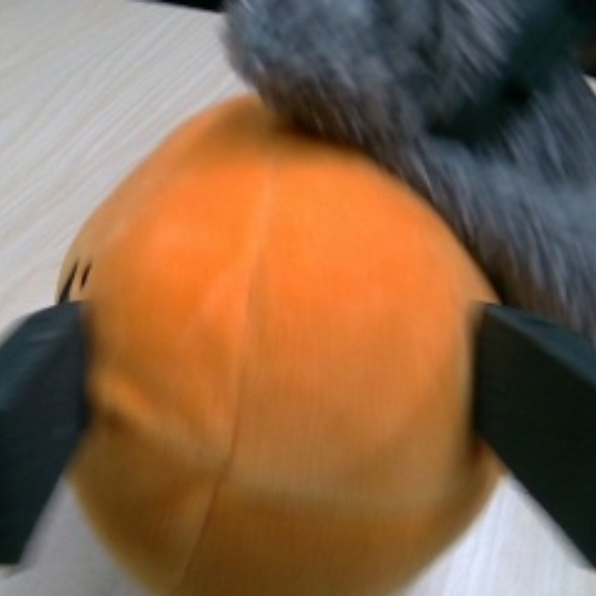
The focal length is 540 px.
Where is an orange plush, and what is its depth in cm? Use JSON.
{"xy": [284, 473], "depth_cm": 7.8}
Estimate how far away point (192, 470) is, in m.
0.079
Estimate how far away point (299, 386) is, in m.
0.078
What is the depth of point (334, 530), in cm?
8.0
